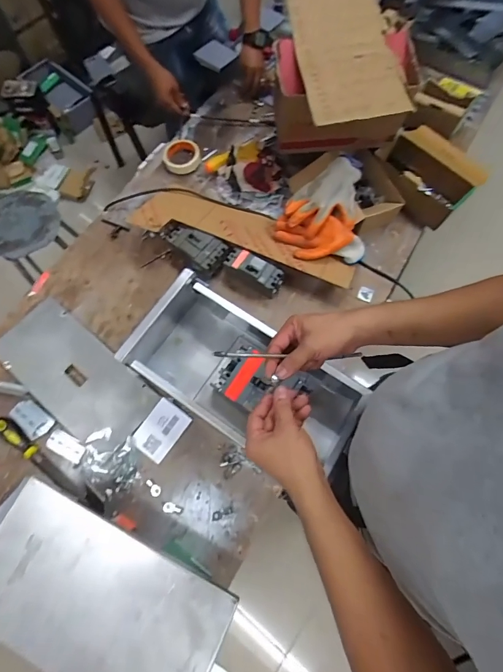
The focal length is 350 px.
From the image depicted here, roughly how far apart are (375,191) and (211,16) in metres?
0.78

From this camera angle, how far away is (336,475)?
604 millimetres

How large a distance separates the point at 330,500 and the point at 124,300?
2.032 ft

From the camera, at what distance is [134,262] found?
0.83 meters

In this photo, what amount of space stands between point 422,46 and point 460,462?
129.5 cm

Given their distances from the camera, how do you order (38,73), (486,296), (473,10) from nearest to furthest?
(486,296)
(473,10)
(38,73)

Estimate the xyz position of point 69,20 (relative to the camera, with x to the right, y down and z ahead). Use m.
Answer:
(-0.654, -1.131, 1.194)

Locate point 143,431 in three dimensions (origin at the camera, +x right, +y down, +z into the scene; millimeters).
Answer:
(-216, 188, 713)

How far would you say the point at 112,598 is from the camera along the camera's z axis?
21.99 inches

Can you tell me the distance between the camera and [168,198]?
2.744 feet

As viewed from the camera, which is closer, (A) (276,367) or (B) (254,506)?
(A) (276,367)

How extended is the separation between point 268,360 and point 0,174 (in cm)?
185.8

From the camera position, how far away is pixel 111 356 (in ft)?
2.48

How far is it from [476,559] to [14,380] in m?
0.84

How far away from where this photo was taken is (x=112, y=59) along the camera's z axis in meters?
1.66

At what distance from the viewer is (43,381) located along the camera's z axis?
73.5cm

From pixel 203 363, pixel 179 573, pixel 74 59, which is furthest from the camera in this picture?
pixel 74 59

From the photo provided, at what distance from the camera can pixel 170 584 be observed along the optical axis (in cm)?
55.9

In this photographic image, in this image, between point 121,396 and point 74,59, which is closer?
point 121,396

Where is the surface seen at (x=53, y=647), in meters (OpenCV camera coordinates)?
(-0.287, 0.449, 0.533)

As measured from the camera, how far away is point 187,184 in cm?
89.0

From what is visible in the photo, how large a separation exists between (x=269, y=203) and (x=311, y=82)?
268 mm

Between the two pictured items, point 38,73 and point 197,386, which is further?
point 38,73
